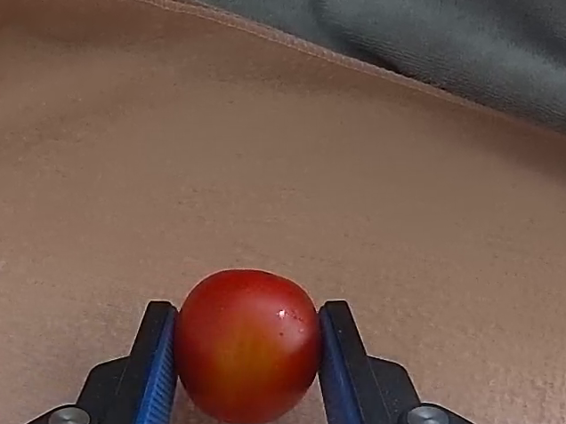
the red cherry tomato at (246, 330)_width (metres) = 0.029
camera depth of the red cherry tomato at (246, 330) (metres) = 0.102
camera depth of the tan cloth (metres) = 0.170
